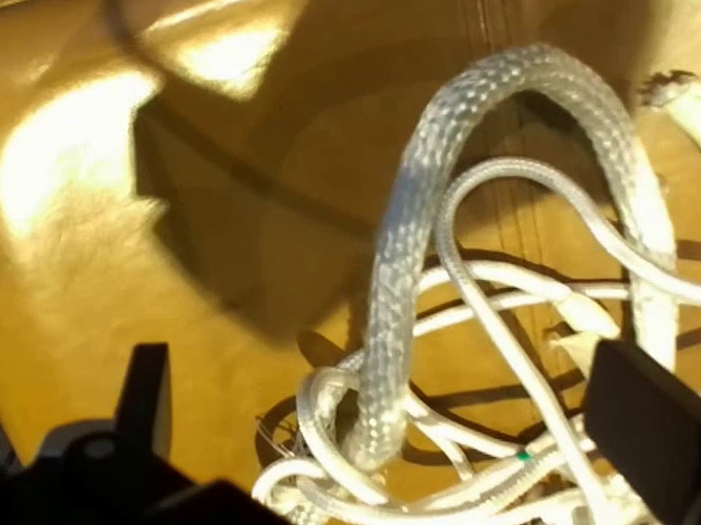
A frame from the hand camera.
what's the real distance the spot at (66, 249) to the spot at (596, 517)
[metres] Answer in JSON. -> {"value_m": 0.210}
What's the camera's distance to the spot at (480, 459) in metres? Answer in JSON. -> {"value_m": 0.302}
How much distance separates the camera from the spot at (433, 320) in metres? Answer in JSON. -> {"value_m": 0.277}
